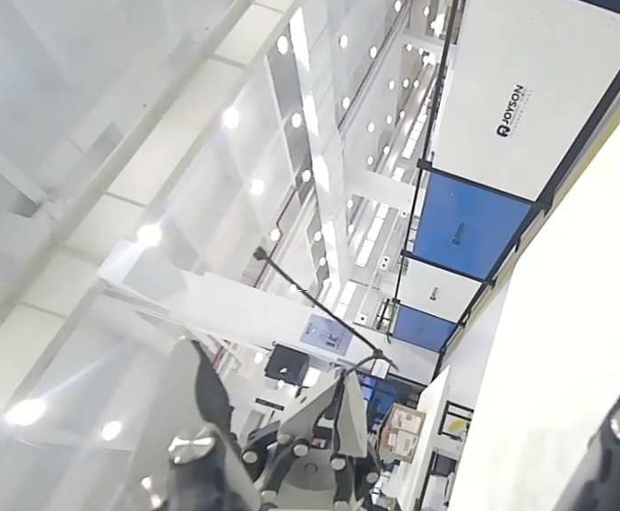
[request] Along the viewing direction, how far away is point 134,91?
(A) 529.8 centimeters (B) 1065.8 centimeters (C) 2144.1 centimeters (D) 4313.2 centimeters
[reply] (A)
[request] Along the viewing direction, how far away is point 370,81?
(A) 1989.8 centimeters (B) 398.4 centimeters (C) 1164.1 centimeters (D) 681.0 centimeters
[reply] (D)
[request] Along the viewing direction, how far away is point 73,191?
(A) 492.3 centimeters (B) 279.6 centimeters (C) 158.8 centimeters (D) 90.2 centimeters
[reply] (A)
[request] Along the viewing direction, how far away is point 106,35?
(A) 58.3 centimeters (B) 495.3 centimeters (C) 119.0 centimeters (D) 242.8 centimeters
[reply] (B)
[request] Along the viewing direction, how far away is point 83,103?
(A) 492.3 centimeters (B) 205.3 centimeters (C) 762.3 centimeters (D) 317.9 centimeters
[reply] (A)
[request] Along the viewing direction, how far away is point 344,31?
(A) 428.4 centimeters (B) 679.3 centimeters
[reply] (B)
